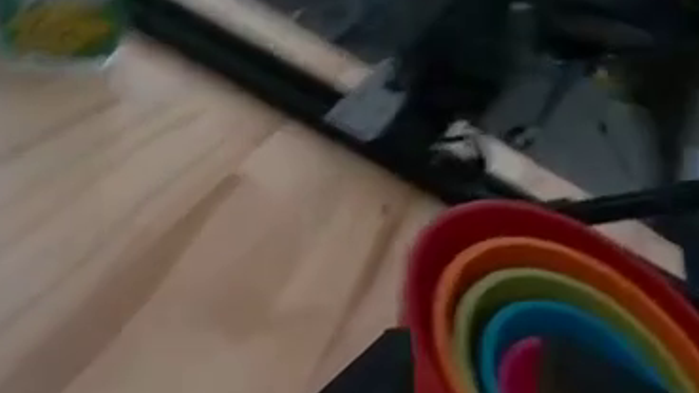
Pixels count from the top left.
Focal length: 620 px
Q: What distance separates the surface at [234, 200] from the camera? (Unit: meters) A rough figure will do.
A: 0.50 m
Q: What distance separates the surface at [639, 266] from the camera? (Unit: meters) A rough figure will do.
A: 0.44 m
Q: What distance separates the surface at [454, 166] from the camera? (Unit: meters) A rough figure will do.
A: 0.62 m
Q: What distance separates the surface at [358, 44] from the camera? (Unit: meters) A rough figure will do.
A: 2.59 m
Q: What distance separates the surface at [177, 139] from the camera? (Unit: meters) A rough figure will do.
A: 0.54 m
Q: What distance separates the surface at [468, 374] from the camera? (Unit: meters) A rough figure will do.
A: 0.33 m
